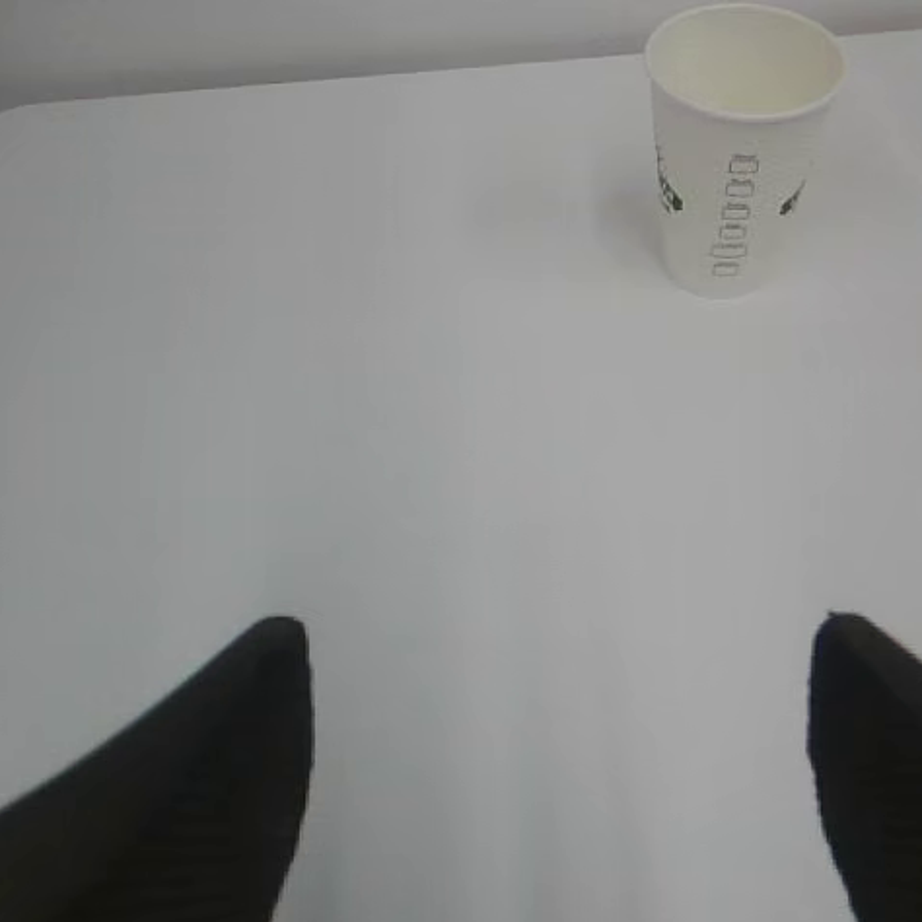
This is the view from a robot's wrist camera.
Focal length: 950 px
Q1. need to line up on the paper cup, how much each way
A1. right 9.2 centimetres, up 6.7 centimetres

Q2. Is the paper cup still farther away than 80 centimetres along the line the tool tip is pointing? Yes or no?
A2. no

